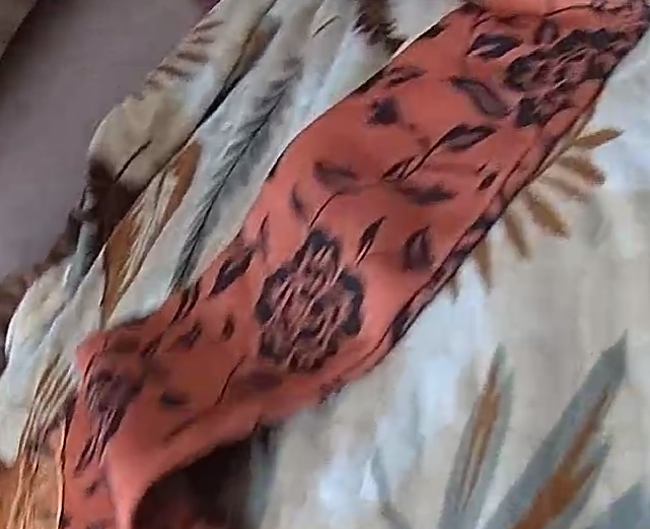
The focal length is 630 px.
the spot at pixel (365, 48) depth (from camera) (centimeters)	39.0
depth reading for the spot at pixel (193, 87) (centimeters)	52.9
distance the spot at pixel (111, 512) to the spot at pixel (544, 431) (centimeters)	26.9
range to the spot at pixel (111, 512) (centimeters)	33.8
